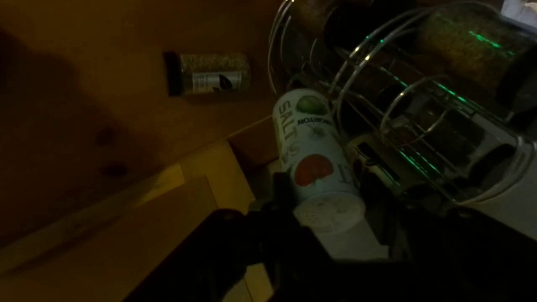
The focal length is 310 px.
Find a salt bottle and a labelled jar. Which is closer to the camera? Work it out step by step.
Salt bottle: at (308, 129), depth ≈ 17.7 cm
Labelled jar: at (215, 73), depth ≈ 32.1 cm
Depths: 17.7 < 32.1
Closer: salt bottle
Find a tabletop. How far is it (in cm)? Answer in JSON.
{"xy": [139, 113], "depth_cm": 36.1}
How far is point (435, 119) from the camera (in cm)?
29.0
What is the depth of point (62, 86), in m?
0.311
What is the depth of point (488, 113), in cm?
23.4
